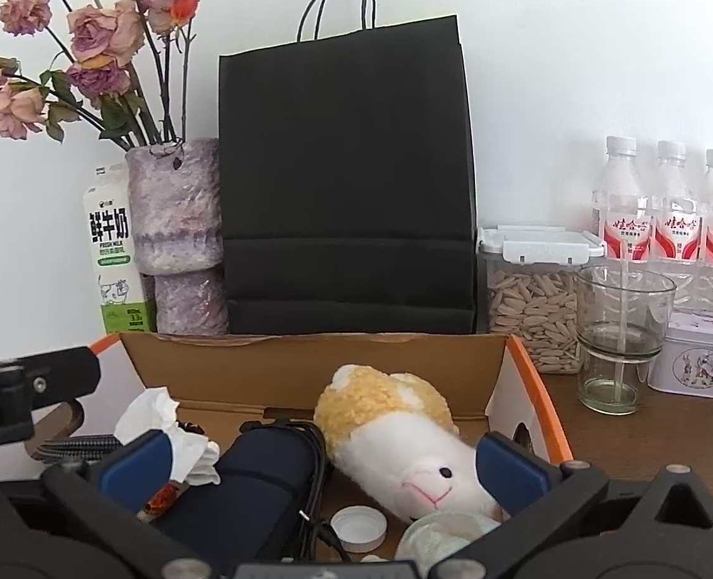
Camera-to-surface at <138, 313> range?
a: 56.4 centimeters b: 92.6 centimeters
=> a
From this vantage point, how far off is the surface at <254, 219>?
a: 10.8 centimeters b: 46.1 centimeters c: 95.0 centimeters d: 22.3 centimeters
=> b
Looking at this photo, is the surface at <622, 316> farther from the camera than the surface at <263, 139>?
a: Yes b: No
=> b
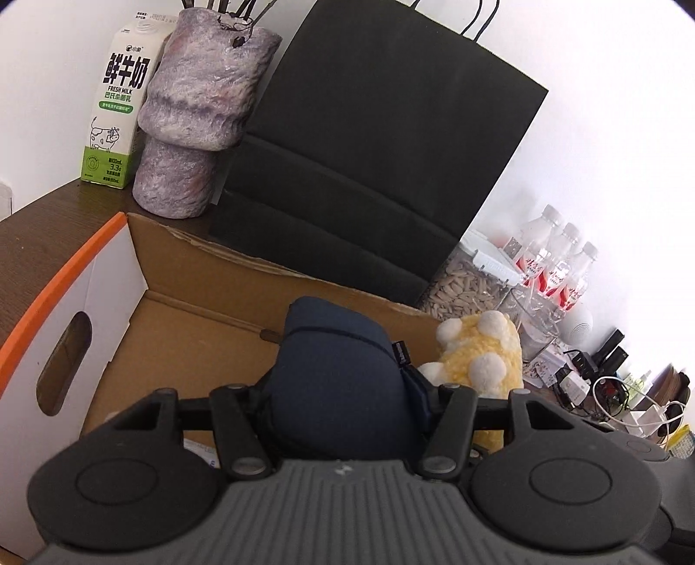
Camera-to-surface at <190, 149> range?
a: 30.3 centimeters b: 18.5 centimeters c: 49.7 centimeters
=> a
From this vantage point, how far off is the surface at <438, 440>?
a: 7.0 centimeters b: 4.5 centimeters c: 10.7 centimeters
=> a
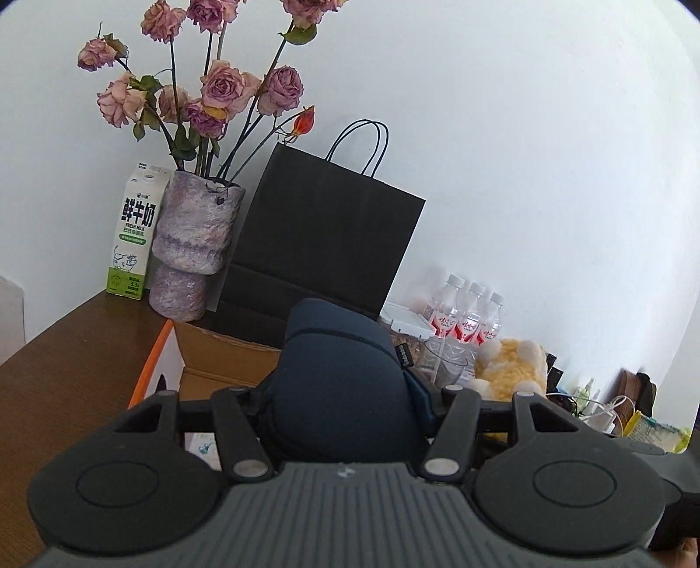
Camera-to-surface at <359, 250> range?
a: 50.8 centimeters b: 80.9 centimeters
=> a
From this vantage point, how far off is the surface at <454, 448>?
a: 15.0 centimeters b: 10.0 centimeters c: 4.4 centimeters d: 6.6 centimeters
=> d
